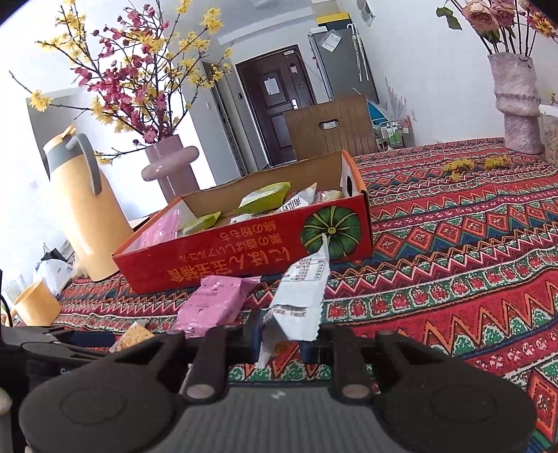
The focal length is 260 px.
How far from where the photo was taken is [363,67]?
246.2 cm

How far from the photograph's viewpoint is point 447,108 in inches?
40.61

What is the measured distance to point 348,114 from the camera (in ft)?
3.559

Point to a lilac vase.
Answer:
[517, 102]

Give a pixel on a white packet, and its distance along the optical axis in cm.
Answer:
(296, 297), 11.5 cm

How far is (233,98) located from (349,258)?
415.0cm

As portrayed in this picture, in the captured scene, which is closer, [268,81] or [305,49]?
[305,49]

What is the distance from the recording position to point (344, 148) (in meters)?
1.136

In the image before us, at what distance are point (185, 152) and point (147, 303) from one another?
1.210 feet

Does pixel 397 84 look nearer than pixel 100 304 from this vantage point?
No

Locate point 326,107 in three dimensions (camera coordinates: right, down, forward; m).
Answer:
(0.213, -0.551, 1.115)

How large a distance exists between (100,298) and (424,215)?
505 mm

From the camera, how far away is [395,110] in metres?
2.007

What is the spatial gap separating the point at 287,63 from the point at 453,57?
12.907 feet

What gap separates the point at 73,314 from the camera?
0.337 m

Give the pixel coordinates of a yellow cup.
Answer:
(37, 304)

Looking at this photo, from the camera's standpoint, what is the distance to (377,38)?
1.725 m

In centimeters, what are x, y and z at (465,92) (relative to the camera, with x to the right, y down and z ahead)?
(77.3, -58.9, 79.3)

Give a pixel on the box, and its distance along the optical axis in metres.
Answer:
[243, 250], 0.265 metres

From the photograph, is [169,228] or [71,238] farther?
[71,238]

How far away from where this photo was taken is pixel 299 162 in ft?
1.426
